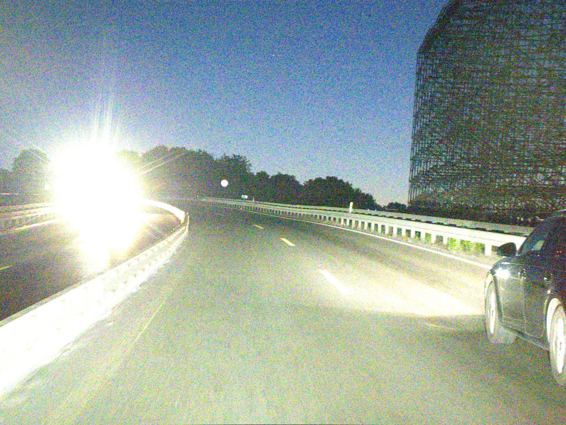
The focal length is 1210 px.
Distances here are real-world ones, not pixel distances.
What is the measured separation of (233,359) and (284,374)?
0.91 metres

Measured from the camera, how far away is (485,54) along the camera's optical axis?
7410 cm

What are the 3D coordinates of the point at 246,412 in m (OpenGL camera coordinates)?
(-0.26, -1.38, -8.46)

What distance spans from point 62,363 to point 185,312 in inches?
186

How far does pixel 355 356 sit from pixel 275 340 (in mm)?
1457

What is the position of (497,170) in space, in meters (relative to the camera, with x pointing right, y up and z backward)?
(11.68, 2.24, -66.05)

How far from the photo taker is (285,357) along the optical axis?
1134 cm

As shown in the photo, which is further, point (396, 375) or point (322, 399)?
point (396, 375)

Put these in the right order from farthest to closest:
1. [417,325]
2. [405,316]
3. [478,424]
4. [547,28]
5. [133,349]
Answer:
[547,28] > [405,316] > [417,325] > [133,349] > [478,424]

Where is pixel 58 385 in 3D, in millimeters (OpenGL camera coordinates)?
(-1773, -1361, -9576)

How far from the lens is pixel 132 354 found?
37.7 feet

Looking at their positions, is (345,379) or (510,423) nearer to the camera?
(510,423)

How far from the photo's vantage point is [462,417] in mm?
8453

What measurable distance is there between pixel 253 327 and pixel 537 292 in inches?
155

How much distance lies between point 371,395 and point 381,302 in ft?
26.4

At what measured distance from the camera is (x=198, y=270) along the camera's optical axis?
77.8ft

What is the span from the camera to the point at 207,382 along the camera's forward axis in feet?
32.1

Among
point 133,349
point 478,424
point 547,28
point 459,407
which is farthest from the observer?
point 547,28

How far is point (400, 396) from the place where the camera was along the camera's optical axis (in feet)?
30.5

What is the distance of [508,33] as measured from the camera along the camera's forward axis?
63.7 m

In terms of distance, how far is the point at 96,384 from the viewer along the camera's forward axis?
9.69 m

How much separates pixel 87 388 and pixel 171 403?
0.94m

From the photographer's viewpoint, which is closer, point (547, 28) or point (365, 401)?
point (365, 401)
